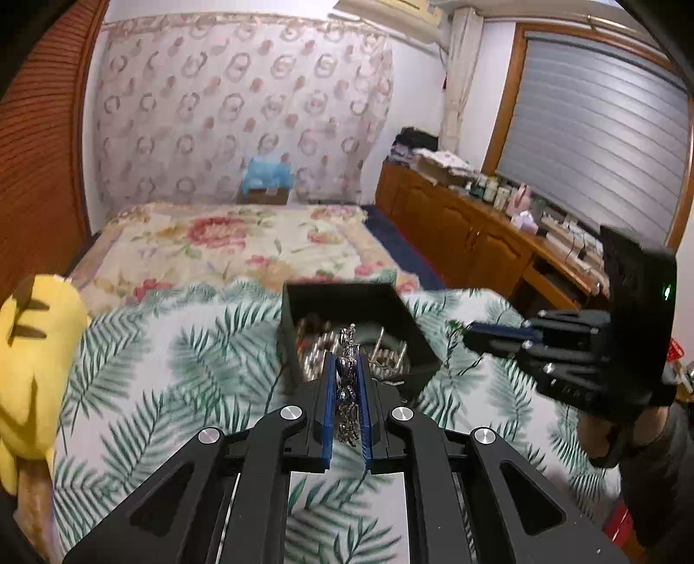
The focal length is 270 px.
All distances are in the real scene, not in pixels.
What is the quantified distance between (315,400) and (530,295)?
1595mm

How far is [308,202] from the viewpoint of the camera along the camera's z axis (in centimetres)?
208.1

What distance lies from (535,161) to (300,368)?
78.68 inches

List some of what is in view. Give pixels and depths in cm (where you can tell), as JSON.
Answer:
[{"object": "silver ornate hairpin", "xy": [347, 391], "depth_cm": 11.1}, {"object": "yellow plush toy", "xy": [31, 369]}, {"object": "floral bedspread", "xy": [226, 243], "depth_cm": 94.4}, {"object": "black open box", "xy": [408, 321], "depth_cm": 27.9}]

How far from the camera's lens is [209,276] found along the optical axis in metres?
0.764

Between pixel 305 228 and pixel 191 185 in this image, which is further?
pixel 191 185

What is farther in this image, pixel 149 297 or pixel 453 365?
pixel 149 297

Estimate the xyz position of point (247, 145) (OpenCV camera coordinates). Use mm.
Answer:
(-729, -1095, 1637)

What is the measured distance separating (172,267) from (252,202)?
3.565 ft

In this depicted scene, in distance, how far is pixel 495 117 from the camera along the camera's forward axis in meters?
1.442

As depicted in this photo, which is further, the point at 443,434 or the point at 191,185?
the point at 191,185

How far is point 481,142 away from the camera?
1625 millimetres

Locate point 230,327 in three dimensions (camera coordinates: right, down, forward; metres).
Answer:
(-0.131, 0.036, 0.279)

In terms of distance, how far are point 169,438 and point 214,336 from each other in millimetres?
126

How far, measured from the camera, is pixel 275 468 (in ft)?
0.190

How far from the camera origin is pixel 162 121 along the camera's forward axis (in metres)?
1.211

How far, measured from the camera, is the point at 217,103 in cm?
132.1

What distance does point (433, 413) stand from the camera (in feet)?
0.810
